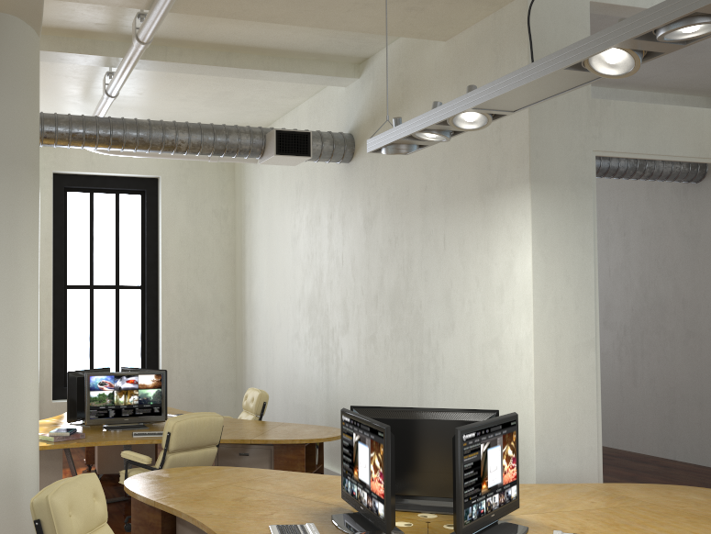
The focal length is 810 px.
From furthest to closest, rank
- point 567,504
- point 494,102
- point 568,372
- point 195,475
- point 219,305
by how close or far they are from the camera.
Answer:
point 219,305
point 568,372
point 195,475
point 567,504
point 494,102

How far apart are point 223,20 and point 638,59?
4.41m

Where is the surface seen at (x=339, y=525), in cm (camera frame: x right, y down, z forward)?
(-8, 130, 409)

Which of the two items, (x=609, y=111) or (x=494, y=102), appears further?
(x=609, y=111)

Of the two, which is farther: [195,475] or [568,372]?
[568,372]

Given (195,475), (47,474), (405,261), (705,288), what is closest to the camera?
(195,475)

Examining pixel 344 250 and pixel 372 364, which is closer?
pixel 372 364

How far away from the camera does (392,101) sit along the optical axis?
8.00 metres

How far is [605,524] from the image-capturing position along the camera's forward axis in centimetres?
436

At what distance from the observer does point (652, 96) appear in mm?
10315

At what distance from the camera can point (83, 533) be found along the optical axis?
364cm

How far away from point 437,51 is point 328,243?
269 cm

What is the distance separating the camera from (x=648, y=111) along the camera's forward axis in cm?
665

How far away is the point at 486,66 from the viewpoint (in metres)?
6.66

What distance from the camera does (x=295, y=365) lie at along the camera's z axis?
10.1 m

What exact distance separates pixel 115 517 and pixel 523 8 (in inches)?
212

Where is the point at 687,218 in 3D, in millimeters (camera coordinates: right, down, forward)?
(4055, -584, 11004)

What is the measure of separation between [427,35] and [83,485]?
4.77 metres

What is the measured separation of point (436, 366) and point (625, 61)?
3908 mm

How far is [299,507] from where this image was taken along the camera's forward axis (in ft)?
14.7

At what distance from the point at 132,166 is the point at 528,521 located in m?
8.91

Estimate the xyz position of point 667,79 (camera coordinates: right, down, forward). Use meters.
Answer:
(3.38, -2.06, 9.81)

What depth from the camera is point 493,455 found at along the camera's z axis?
413 centimetres
